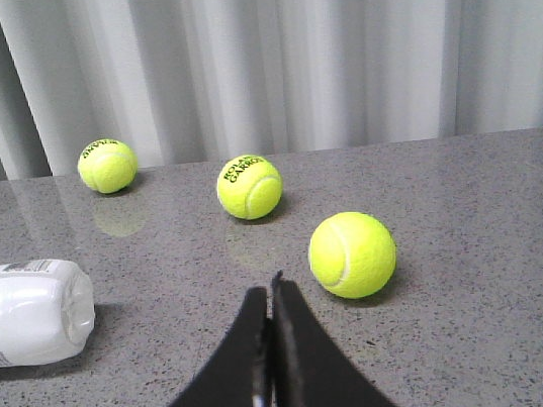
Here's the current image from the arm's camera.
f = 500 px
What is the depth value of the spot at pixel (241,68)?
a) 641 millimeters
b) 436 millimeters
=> a) 641 millimeters
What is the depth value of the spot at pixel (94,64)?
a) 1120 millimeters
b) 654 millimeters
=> b) 654 millimeters
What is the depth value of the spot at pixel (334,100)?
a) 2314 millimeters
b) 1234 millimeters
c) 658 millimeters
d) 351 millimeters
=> c) 658 millimeters
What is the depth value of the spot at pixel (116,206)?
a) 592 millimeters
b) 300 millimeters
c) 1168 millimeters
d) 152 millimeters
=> a) 592 millimeters
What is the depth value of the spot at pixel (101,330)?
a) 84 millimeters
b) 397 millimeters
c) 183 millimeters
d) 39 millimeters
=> b) 397 millimeters
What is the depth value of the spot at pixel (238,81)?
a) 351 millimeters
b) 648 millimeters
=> b) 648 millimeters
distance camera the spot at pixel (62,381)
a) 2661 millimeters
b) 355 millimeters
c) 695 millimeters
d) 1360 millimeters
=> b) 355 millimeters
